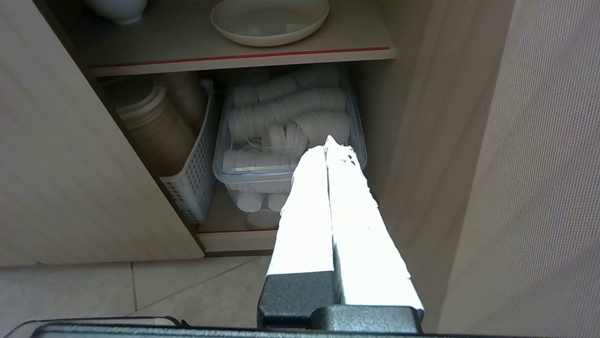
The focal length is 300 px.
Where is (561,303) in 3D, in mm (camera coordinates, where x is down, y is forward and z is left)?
(93, 208, -181)

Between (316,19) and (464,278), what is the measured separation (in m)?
0.46

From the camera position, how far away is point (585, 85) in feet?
0.57

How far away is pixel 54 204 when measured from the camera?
1.806 feet

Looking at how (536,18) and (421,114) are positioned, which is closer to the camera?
(536,18)

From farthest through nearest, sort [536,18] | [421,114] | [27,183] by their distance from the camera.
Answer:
[27,183] > [421,114] > [536,18]

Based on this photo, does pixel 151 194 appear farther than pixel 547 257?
Yes

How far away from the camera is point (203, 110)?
0.76 metres

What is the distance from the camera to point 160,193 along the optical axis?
53.5 cm

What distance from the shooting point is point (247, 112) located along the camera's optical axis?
719mm

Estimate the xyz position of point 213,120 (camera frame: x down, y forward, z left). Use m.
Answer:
(-0.130, 0.791, 0.229)

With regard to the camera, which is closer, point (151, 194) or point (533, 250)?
point (533, 250)

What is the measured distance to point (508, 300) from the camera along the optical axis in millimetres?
262

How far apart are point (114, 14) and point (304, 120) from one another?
0.41 m

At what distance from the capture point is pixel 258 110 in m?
0.72

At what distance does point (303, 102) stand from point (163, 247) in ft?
1.54

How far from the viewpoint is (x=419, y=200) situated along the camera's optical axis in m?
0.42

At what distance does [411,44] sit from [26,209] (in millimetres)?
720

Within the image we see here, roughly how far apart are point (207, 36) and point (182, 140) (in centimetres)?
23.6

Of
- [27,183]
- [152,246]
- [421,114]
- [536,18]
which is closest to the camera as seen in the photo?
[536,18]

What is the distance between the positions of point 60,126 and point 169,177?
0.723ft

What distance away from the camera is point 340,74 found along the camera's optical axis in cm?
78.5

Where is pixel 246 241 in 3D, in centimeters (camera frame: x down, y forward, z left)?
(17.5, 73.6, 13.4)
